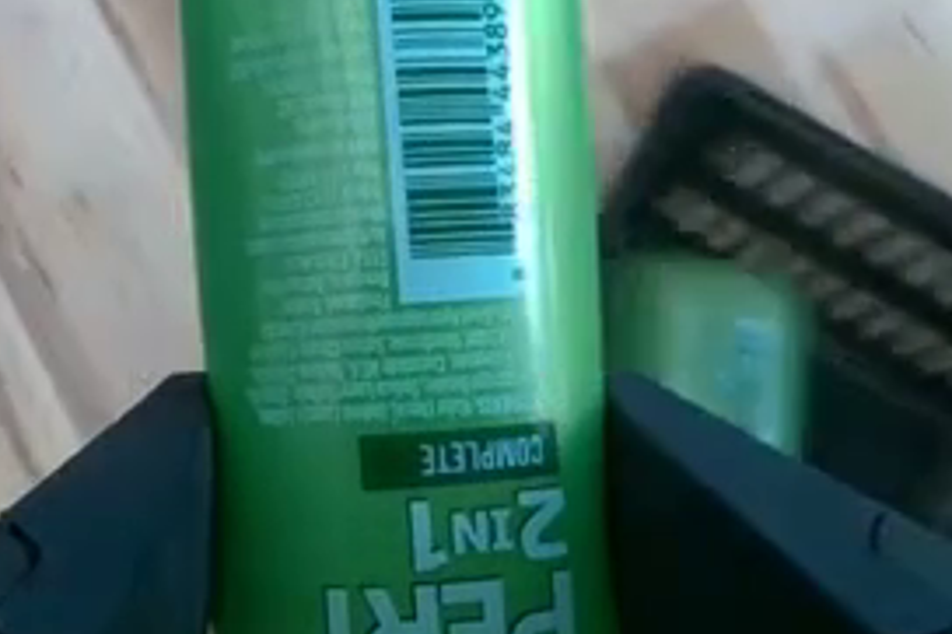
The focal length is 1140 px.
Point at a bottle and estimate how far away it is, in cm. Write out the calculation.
Position in the image: (386, 253)
Edges: (209, 367), (604, 349)
Span in pixels = √((604 - 209)² + (367 - 349)²) = 395 px
True span ≈ 3.3 cm
Distance from the camera = focal length × true span / span in pixels = 1140 × 3.3 / 395 = 9.5 cm
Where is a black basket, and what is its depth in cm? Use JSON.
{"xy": [918, 376], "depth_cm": 22.0}
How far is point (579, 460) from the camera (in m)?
0.091
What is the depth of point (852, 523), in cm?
7.3
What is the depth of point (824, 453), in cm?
22.7
